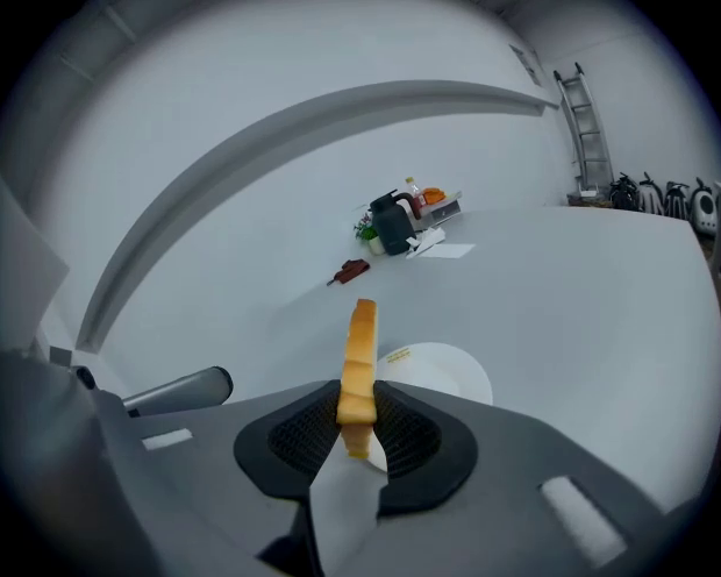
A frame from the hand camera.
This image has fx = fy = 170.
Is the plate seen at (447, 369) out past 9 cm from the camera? Yes.
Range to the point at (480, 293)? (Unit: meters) Approx. 0.252 m.
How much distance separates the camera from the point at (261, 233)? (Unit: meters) Approx. 0.690 m.
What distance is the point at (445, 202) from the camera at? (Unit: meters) Approx. 0.680 m.
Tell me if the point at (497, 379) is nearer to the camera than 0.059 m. No.
